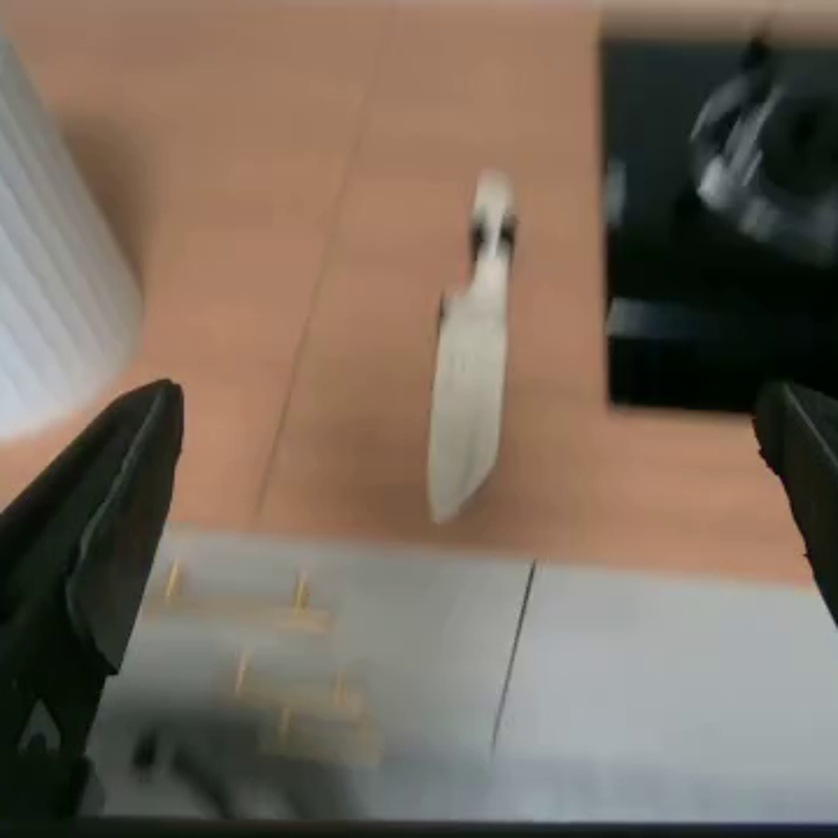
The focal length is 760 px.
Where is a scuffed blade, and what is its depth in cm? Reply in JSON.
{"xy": [471, 348], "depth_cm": 44.3}
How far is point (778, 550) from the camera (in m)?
0.372
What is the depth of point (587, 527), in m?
0.382
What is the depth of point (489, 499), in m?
0.389
